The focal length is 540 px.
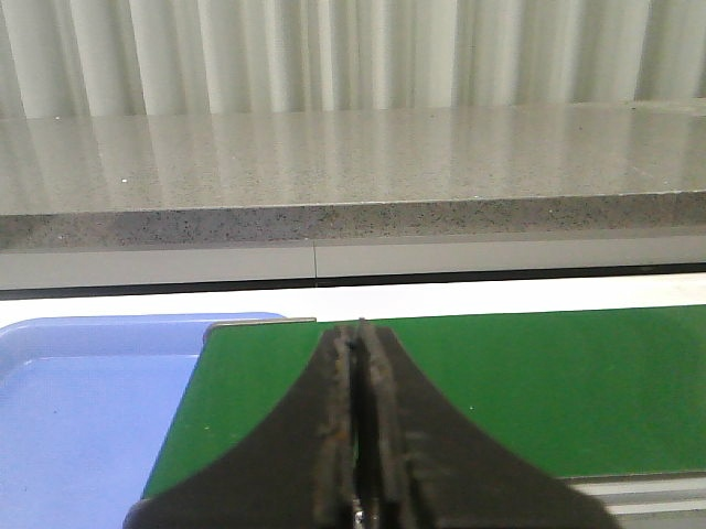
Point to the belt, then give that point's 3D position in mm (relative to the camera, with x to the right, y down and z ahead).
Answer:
(551,374), at (116, 79, 320)

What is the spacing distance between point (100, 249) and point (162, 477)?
0.361 m

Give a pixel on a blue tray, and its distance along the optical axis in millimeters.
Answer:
(76,419), 398 millimeters

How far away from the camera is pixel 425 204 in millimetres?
547

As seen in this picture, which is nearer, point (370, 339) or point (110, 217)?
point (370, 339)

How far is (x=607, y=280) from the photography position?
567 millimetres

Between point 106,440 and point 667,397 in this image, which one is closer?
point 667,397

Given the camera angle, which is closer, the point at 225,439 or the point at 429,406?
the point at 429,406

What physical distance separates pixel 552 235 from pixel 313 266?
0.253 meters

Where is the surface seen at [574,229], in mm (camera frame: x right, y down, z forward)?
(228, -11, 564)

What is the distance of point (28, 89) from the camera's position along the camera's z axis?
102.2 centimetres

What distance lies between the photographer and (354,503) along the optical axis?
6.2 centimetres

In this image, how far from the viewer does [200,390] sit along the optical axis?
32.1cm

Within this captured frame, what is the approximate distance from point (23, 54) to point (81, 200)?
0.606m

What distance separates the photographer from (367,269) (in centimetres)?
58.5

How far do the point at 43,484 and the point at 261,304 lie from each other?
248mm

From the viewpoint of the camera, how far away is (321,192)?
58.5cm

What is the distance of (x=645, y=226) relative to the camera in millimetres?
567

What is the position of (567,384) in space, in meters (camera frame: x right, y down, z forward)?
(0.122, 0.082, 0.311)
